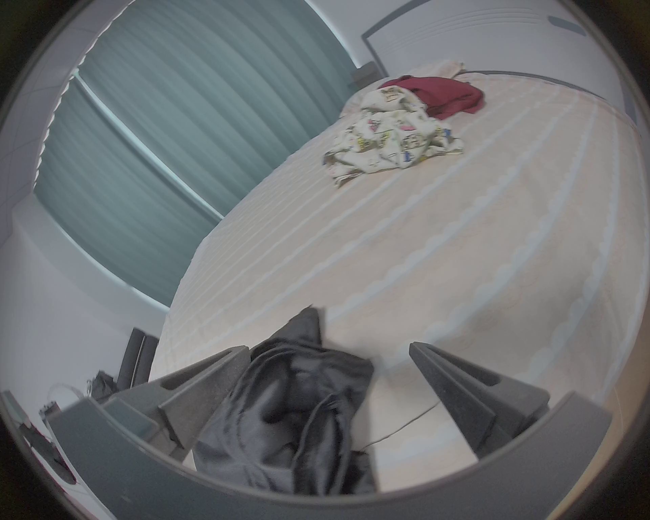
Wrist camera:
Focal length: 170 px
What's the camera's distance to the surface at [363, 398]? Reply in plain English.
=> The camera sees the surface at [363, 398] at a depth of 12.3 centimeters.
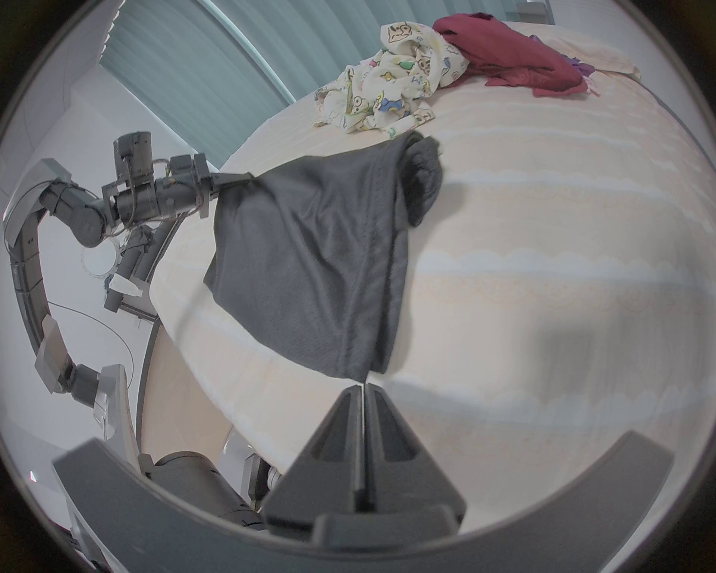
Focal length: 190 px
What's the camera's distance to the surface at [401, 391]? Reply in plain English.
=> The camera sees the surface at [401, 391] at a depth of 9.4 centimeters.
